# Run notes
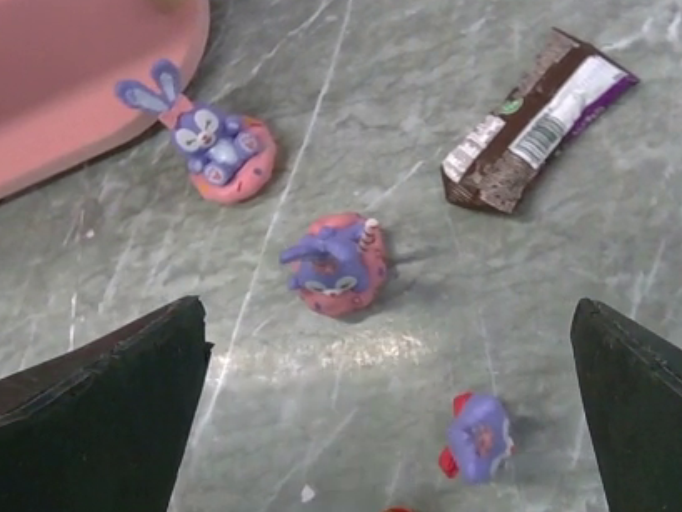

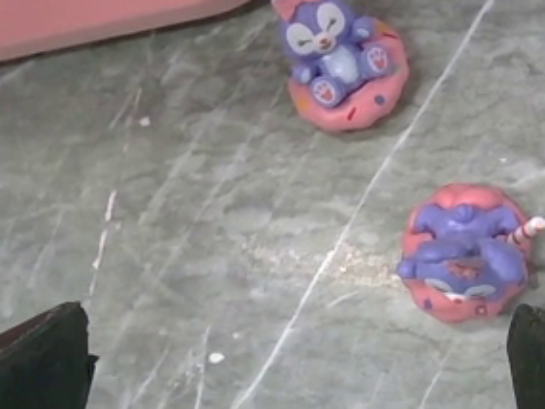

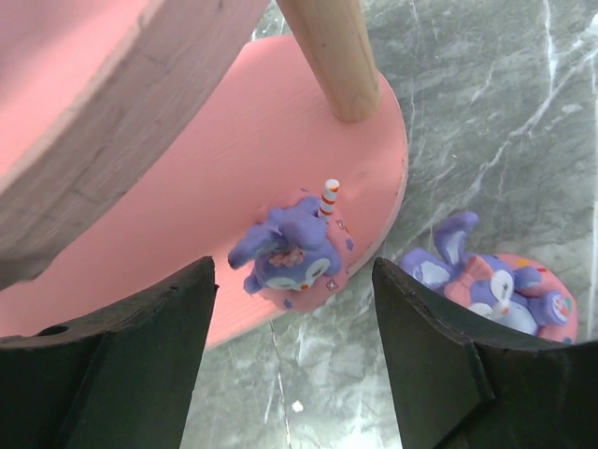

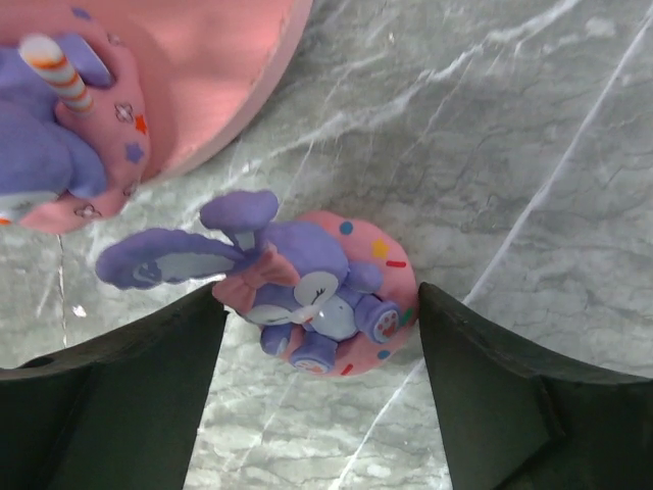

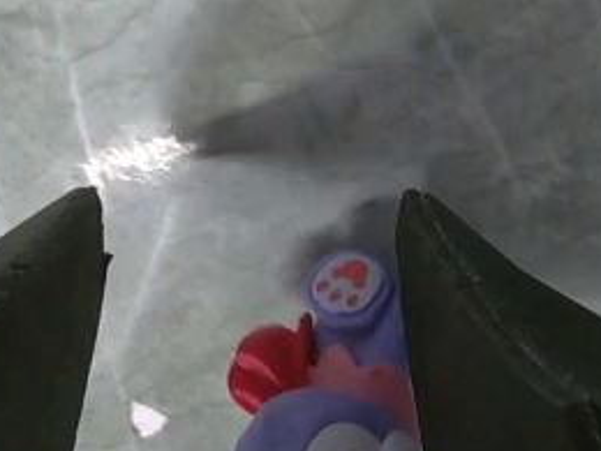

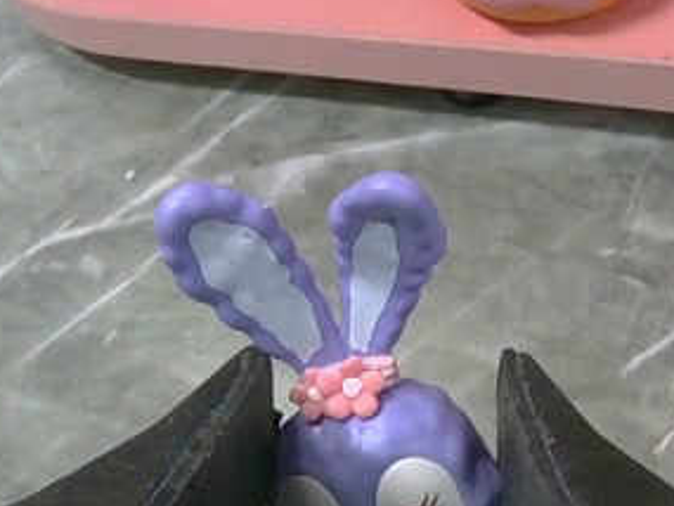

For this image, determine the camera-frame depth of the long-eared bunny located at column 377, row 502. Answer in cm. 12.8 cm
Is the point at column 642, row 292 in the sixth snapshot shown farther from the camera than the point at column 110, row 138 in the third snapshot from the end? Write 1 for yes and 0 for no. 1
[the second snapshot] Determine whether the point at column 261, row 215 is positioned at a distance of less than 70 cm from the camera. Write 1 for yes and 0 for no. 1
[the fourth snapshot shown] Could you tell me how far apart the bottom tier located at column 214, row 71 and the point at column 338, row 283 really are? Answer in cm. 7.4 cm
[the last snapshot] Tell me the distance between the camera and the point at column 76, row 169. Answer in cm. 26.5 cm
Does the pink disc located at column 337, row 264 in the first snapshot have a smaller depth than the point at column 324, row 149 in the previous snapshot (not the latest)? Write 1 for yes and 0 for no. 0
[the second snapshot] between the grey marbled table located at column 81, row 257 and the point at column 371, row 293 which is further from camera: The grey marbled table located at column 81, row 257
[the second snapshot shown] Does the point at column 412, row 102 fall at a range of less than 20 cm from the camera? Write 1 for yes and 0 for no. 0
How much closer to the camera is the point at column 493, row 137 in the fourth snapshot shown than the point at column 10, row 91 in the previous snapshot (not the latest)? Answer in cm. 2.8 cm
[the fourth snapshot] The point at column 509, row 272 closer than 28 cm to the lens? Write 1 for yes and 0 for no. 1
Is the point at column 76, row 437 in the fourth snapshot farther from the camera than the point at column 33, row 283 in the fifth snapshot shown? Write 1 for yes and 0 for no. 0
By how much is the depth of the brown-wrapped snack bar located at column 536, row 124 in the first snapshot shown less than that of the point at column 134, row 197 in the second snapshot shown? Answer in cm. 6.2 cm
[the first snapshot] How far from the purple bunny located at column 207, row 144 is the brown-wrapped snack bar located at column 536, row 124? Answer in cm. 20.6 cm
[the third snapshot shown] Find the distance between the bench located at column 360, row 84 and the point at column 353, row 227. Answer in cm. 7.4 cm
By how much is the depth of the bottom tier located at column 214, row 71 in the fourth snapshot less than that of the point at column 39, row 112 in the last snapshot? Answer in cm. 16.3 cm
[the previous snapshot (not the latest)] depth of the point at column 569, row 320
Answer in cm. 9.4 cm
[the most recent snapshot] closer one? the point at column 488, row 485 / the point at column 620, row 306 The point at column 488, row 485
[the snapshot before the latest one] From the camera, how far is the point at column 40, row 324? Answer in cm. 11.2 cm
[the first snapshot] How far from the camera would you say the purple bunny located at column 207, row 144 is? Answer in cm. 42.8 cm
